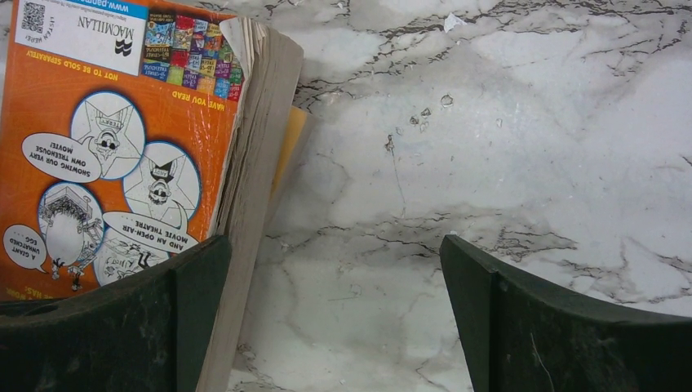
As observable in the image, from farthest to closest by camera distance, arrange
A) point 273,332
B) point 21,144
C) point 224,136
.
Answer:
point 273,332, point 21,144, point 224,136

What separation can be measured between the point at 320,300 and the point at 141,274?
0.397 feet

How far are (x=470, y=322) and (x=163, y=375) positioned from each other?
0.092 m

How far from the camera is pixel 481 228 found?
0.614 feet

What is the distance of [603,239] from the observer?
7.11 inches

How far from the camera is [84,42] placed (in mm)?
151

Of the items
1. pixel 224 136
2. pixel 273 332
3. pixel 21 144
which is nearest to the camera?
pixel 224 136

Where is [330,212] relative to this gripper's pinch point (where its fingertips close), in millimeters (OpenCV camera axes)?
(-3, -10, 47)

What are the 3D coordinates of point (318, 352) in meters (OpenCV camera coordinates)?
(-0.018, 0.092, 0.210)

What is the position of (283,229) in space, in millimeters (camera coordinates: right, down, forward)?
(-37, 18, 201)

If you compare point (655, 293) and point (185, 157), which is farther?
point (655, 293)

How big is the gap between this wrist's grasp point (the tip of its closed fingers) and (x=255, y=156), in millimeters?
48

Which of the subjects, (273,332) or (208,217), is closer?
(208,217)

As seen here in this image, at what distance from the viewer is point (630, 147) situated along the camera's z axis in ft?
0.565

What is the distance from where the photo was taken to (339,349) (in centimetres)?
20.8

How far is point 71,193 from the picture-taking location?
163 mm

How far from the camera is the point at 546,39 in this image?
17.0cm

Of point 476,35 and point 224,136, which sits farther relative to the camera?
point 476,35

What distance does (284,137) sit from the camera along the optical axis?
150 millimetres

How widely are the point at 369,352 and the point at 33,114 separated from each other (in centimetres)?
20.8

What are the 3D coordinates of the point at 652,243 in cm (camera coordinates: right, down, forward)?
(15.5, 2.3, 17.8)

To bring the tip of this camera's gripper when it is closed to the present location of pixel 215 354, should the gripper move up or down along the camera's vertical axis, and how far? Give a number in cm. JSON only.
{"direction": "down", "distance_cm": 5.3}

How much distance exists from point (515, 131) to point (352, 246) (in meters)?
0.104

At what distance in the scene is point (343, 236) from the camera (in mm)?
197

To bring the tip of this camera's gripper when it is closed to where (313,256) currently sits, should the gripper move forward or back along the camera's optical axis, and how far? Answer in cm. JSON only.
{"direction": "forward", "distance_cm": 5.2}

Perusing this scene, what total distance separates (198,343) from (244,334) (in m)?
0.105

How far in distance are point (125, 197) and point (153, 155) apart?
0.081 ft
